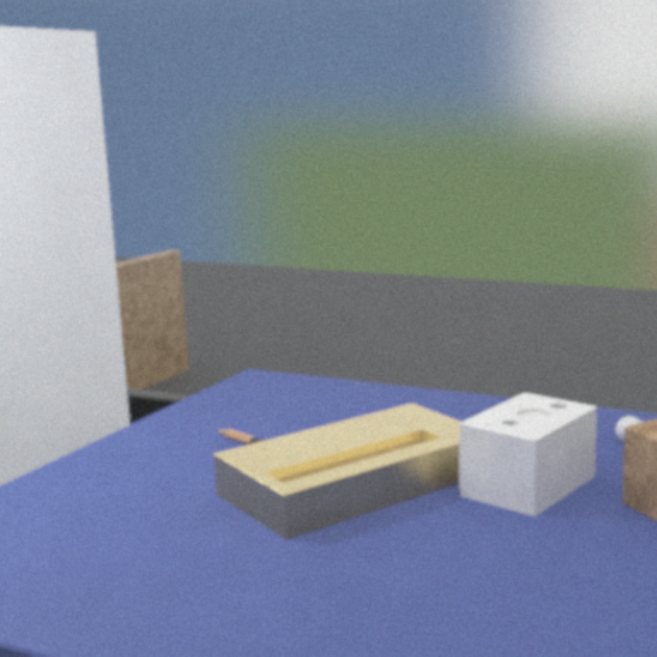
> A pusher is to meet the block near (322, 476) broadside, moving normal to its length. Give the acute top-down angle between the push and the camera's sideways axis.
~58°.
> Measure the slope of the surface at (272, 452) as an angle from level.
~0°.
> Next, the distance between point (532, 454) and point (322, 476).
~17 cm.
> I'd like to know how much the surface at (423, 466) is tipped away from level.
~90°.
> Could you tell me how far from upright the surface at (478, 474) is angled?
~0°.
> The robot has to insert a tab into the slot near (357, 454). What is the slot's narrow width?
~3 cm.
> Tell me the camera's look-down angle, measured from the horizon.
~13°.
